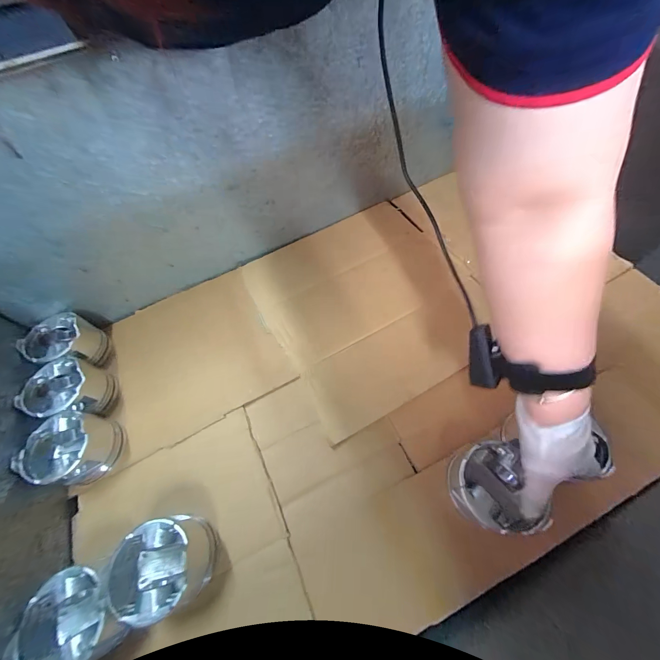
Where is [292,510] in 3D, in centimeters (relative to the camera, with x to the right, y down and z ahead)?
(-5.6, 26.8, 43.3)

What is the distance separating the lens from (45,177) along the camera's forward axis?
1.329 ft

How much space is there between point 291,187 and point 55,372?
55.4 centimetres

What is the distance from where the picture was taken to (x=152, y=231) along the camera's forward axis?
0.55 meters

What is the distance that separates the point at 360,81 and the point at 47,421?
0.77 metres

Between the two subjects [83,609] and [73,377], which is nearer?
[83,609]

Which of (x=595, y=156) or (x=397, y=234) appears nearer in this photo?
(x=595, y=156)

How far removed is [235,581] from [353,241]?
25.54 inches

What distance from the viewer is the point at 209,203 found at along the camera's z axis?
21.15 inches

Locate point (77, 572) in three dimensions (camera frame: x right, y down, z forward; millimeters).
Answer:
(-314, 302, 363)

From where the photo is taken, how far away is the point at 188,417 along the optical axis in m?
0.52

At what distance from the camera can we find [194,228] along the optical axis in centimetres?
57.2

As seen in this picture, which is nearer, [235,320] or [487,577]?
[487,577]

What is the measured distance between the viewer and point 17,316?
0.55 m

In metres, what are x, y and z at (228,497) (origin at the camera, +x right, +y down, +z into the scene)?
(-0.155, 0.257, 0.447)

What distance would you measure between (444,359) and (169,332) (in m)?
0.56

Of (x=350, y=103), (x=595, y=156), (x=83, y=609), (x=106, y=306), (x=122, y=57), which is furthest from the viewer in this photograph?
(x=106, y=306)

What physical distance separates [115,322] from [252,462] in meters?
0.47

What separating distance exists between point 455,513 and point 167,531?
399 mm

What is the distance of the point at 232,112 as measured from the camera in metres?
0.44

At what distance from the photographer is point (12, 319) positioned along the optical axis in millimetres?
548

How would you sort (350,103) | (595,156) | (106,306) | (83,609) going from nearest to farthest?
(595,156) < (83,609) < (350,103) < (106,306)

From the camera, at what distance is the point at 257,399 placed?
52.0 centimetres
